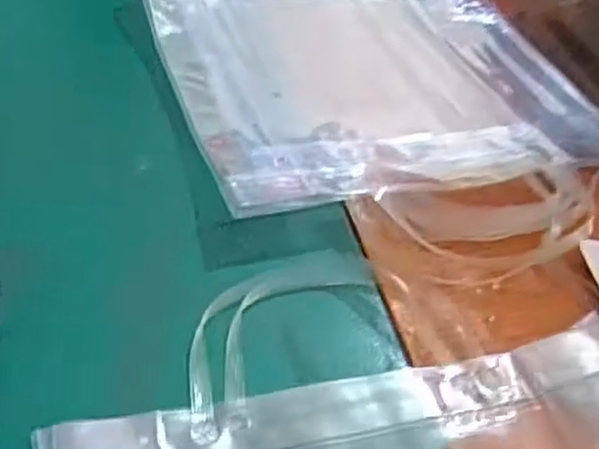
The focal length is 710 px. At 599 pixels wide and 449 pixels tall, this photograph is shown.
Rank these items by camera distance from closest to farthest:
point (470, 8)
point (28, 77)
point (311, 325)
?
point (311, 325)
point (470, 8)
point (28, 77)

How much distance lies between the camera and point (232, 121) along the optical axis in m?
0.47

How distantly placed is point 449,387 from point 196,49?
313 mm

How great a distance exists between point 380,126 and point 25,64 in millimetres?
428

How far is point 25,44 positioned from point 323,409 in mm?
568

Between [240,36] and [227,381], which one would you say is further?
[240,36]

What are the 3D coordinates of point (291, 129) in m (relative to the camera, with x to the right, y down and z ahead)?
(-0.005, -0.063, 0.475)

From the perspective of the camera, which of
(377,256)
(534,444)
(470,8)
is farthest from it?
(470,8)

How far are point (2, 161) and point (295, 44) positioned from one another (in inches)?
15.00

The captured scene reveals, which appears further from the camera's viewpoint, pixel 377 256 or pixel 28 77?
pixel 28 77

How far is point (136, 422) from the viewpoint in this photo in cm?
31.0

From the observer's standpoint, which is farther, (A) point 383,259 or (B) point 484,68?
(B) point 484,68

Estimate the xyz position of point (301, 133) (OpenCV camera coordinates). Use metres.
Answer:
(0.002, -0.060, 0.475)

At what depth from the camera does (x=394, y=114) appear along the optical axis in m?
0.52

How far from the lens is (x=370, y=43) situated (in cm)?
59.1

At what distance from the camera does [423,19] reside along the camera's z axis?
61.9 centimetres

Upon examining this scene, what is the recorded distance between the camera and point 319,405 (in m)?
0.33

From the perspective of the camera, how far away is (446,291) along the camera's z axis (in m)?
0.40

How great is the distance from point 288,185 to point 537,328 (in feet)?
0.52

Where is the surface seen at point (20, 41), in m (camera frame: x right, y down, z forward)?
(-0.282, -0.185, 0.735)

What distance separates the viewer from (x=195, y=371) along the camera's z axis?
0.34 metres

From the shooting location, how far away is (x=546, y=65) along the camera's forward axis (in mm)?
598

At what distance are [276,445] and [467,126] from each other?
291 mm
